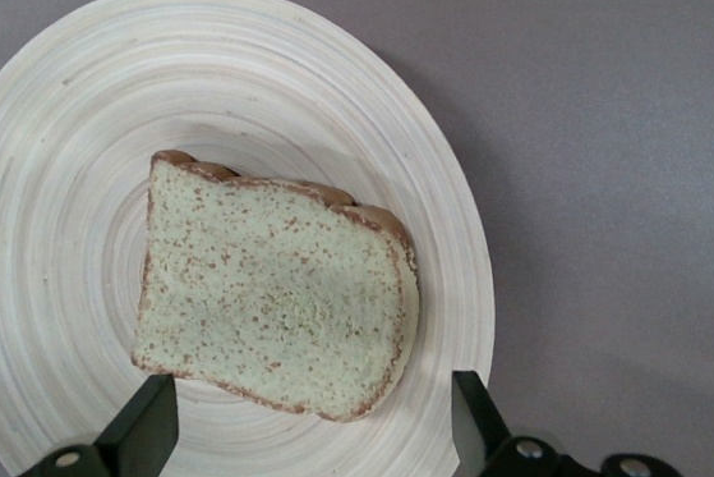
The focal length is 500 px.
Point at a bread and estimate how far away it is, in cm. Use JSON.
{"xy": [280, 298], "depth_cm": 23.4}
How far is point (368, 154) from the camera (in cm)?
21.9
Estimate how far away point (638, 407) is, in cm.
22.8
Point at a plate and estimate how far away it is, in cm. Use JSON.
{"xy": [229, 74], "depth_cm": 23.5}
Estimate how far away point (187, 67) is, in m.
0.240
